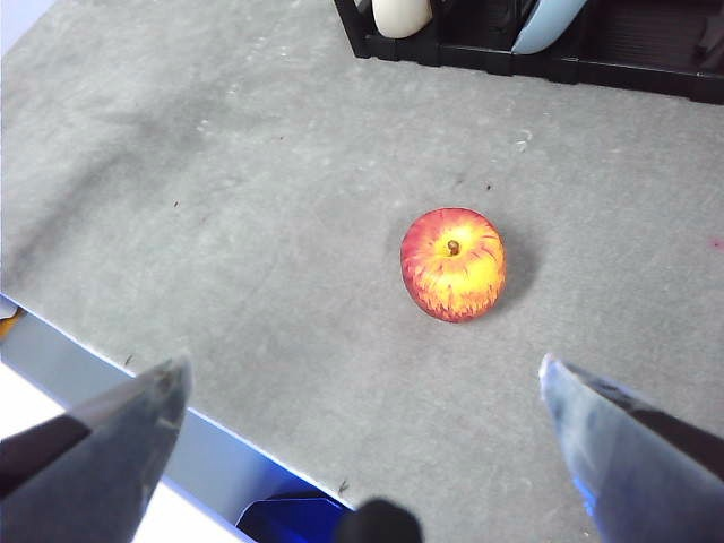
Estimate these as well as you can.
[request] Estimate the red-and-yellow apple's real width, not how big it looks in the image.
A: 0.031 m B: 0.015 m C: 0.066 m
[reply] C
[request] How far is the black plate rack from where the picture was taken?
A: 0.429 m B: 1.431 m C: 0.958 m D: 0.641 m
[reply] A
[request] If you measured straight from the red-and-yellow apple at pixel (454, 263) to the black plate rack at pixel (589, 51) with a ruler, what would you get?
A: 0.250 m B: 0.460 m
[reply] A
